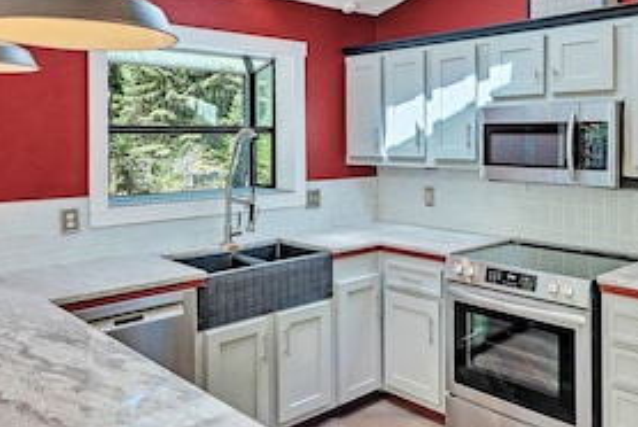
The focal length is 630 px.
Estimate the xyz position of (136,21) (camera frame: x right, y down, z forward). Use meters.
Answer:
(-0.33, -0.35, 1.14)

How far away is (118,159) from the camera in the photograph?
11.7 ft

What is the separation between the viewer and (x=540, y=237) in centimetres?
360

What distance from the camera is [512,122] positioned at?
325 centimetres

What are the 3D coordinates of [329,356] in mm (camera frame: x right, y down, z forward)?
(70, 765, 3563)

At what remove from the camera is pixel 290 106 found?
4.08 metres

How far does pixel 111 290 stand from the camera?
270 cm

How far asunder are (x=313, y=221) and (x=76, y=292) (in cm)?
183

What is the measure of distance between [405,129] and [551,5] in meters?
1.15

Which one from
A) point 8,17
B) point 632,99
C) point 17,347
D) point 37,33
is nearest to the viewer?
point 8,17

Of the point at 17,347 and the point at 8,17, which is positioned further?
the point at 17,347

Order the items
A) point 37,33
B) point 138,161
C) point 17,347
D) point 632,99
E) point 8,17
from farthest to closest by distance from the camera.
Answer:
point 138,161 → point 632,99 → point 17,347 → point 37,33 → point 8,17

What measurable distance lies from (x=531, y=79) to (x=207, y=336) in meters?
2.06

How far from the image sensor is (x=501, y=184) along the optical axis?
3.78 m

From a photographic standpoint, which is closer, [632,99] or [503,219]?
[632,99]

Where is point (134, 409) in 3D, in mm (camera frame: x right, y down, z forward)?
(-408, 430, 1506)

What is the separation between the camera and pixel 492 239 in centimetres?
374

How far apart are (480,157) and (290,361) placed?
1.49 metres

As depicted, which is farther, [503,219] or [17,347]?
[503,219]

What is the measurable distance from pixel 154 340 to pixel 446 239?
1764 millimetres

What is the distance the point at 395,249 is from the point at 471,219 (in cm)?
65

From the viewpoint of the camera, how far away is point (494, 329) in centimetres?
311

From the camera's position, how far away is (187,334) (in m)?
2.95
